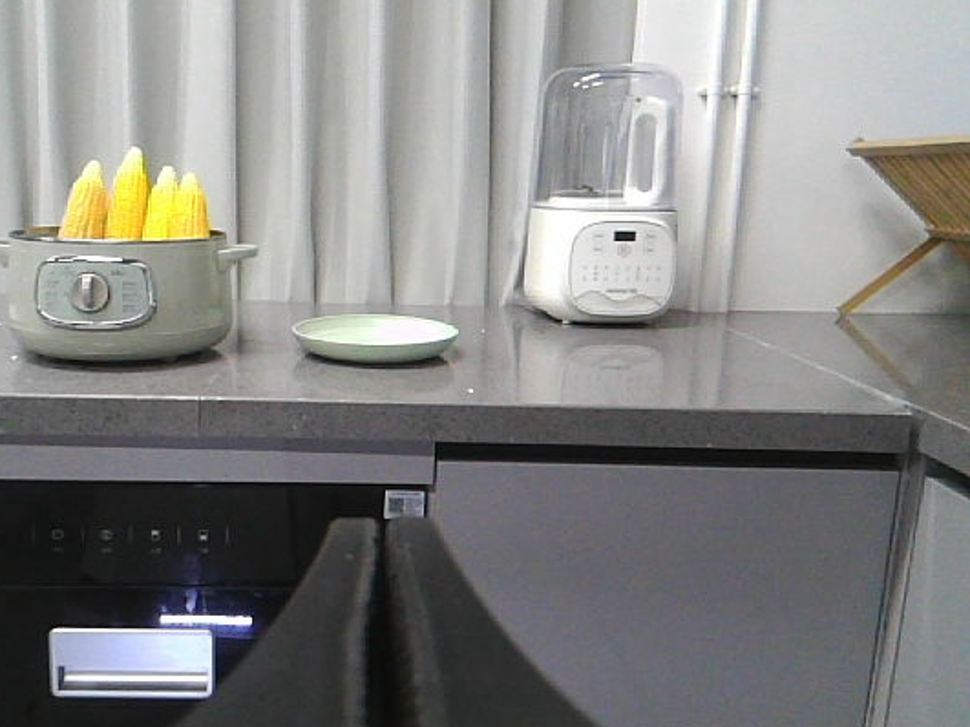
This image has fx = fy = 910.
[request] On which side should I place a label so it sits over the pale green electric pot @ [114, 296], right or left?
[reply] left
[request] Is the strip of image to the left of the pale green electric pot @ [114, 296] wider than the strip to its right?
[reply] no
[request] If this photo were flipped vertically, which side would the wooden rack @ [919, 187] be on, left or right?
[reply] right
